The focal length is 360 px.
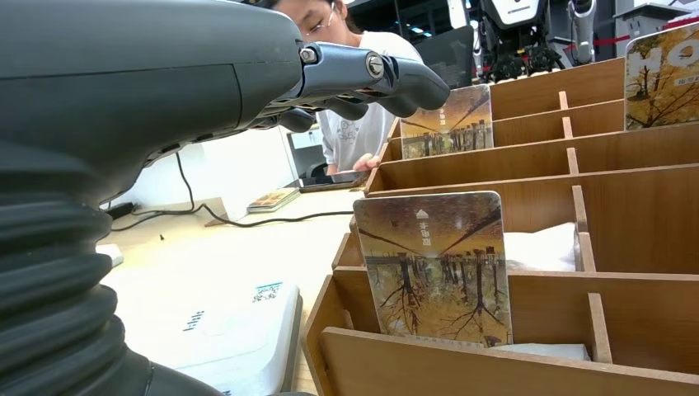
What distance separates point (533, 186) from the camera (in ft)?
0.519

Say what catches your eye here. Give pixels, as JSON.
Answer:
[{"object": "card reader", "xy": [236, 333]}, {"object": "wooden box", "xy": [578, 330]}]

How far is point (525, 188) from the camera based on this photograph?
0.526ft

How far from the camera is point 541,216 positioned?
0.532 ft

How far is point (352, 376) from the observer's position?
0.144 m

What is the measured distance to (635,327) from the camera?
0.115 m
